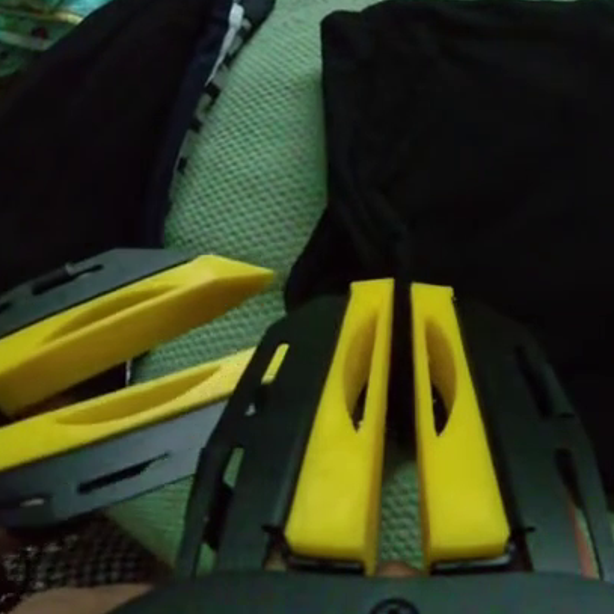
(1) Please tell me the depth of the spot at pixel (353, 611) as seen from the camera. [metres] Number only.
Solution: 0.048
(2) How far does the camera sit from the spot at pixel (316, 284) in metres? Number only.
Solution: 0.285
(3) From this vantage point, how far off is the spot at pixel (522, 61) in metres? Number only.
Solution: 0.253
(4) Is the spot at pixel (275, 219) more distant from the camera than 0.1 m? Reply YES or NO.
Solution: YES
